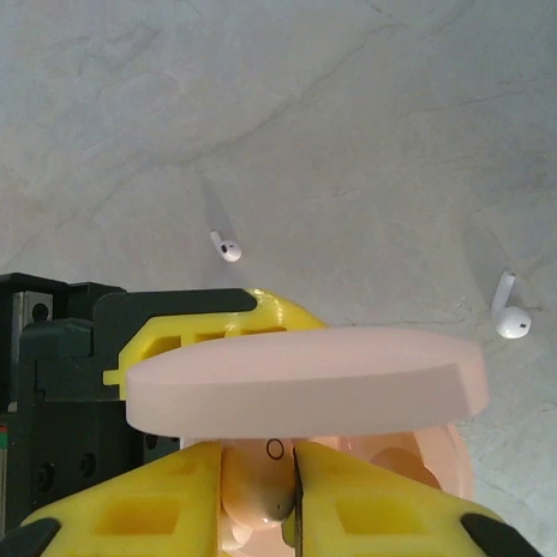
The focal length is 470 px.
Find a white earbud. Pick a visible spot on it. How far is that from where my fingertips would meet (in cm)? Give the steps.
Where the fingertips would meet: pixel (258, 467), depth ~ 9.3 cm
White earbud: pixel (511, 321), depth ~ 22.7 cm
Forward = object depth - fingertip depth = 22.7 - 9.3 = 13.4 cm
Right of the fingertips ~ 12.5 cm
Down from the fingertips ~ -2.0 cm
Total distance = sqrt(forward**2 + right**2 + down**2) = sqrt(13.4**2 + 12.5**2 + (-2.0)**2) = 18.4 cm
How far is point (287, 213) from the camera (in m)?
0.31
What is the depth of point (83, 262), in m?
0.42
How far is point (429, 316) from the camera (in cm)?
25.8
